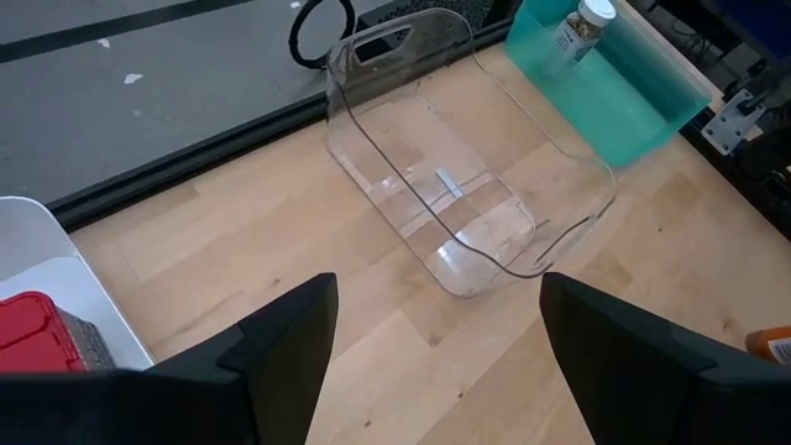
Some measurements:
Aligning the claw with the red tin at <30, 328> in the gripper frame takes 8.2 inches to the left and 2.7 inches down.
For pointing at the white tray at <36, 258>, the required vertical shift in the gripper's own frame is down.
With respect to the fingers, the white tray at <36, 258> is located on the left.
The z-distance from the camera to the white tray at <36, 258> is 11.5 inches.
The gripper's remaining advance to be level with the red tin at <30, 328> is 3.4 inches.
